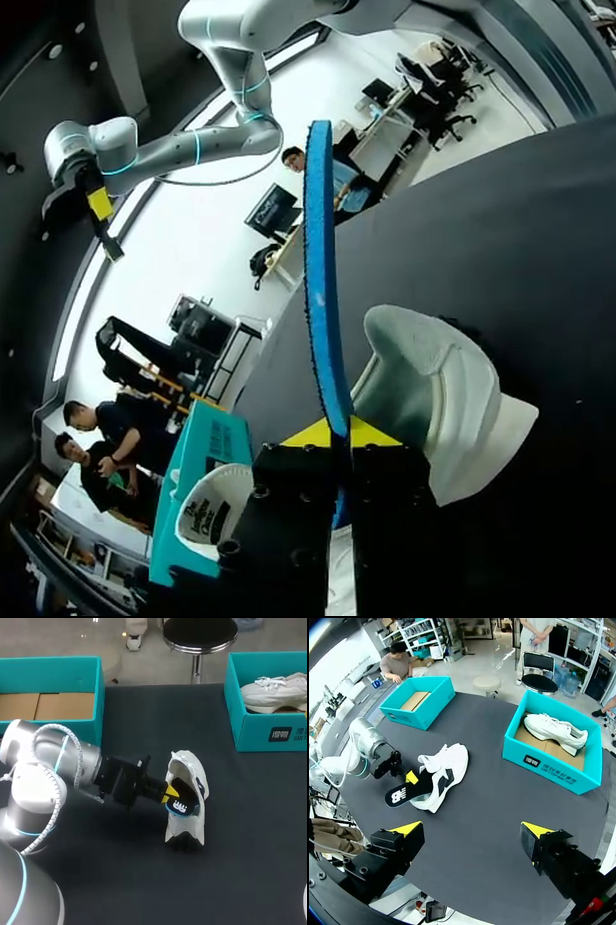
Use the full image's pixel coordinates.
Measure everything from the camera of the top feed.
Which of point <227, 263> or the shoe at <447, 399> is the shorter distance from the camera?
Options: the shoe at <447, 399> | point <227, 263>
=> the shoe at <447, 399>
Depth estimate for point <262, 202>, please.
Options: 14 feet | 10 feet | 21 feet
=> 10 feet
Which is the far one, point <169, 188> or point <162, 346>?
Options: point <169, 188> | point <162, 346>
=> point <169, 188>
